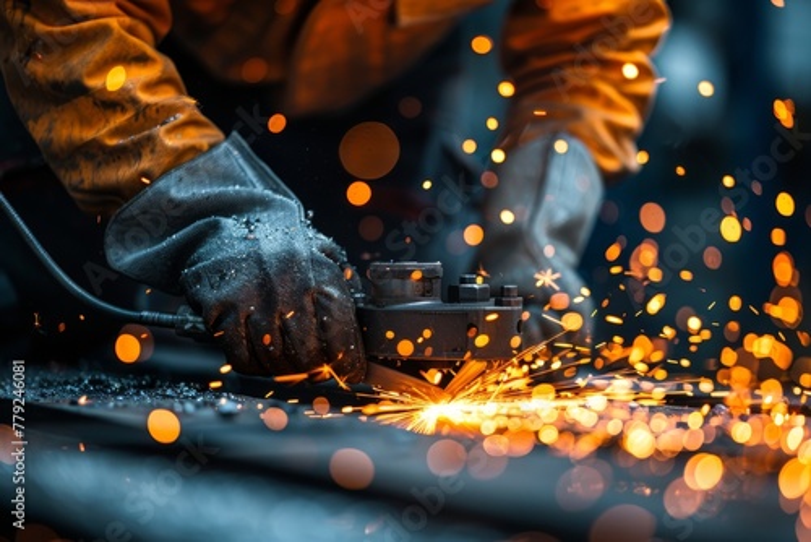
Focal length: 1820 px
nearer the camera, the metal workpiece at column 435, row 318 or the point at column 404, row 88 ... The metal workpiece at column 435, row 318
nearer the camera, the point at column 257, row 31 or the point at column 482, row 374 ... The point at column 482, row 374
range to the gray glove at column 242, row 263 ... 1.6 m
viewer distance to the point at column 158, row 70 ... 1.7 m
